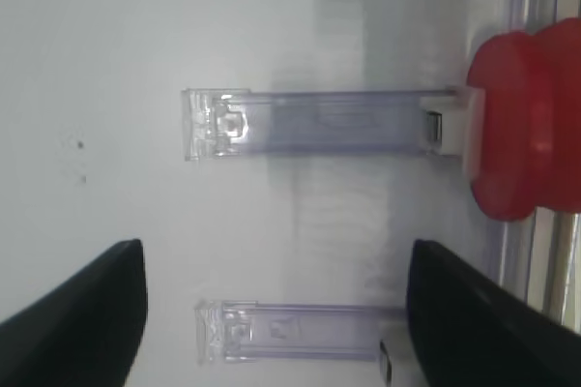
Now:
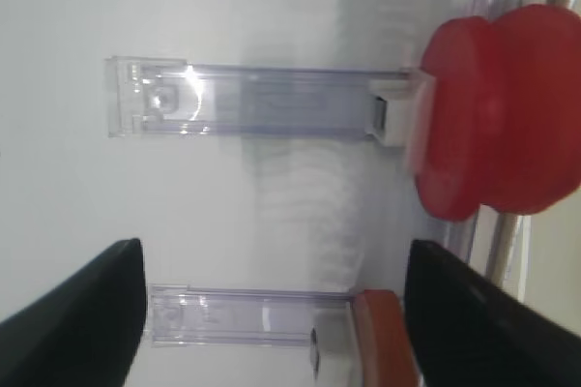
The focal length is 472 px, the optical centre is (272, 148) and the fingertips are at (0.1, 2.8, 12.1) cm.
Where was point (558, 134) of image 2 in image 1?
out of view
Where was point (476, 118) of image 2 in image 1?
[528, 122]
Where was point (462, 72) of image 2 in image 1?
[511, 81]
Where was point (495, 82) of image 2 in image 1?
[545, 87]
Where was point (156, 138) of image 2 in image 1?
[224, 161]
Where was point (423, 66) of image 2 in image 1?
[469, 81]
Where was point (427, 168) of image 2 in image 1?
[483, 174]
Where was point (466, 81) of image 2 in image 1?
[517, 88]
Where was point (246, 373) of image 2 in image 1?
out of view
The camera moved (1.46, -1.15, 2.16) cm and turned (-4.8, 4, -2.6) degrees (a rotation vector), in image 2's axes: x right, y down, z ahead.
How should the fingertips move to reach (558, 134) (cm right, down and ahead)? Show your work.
Match in image 1: out of view, so can't triangulate
Depth by eye ~ 15.6 cm
Right of the camera ~ 9.3 cm
Down from the camera ~ -0.4 cm
Offset = (right, down, depth) - fingertips = (9.3, -0.4, 15.6) - (0.1, 2.8, 12.1) = (9.2, -3.2, 3.5) cm
Is that point where the fingertips would close? no
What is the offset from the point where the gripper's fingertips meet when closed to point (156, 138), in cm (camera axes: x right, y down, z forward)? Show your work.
Match in image 1: (224, 161)
Lens distortion: small
With the camera's turn undone = (224, 161) rotated by (4.8, -4, 2.6) degrees = (191, 118)
Disparity in x = 191 - 156 = 35 px
Pixels from centre = 191 - 272 = -81 px
Depth = (focal length * move right - pixels from centre * move ahead) / disparity = (472 * 1.46 - (-81) * 2.16) / 35 = (689.12 - (-174.96)) / 35 = 864.08 / 35 = 24.7 cm
Right of the camera = (x - centre x) * depth / focal length = (156 - 272) * 24.7 / 472 = -6.1 cm
Down from the camera = (y - centre y) * depth / focal length = (138 - 148) * 24.7 / 472 = -0.5 cm
Offset = (right, down, depth) - fingertips = (-6.1, -0.5, 24.7) - (0.1, 2.8, 12.1) = (-6.2, -3.3, 12.6) cm
Is that point where the fingertips would close? no
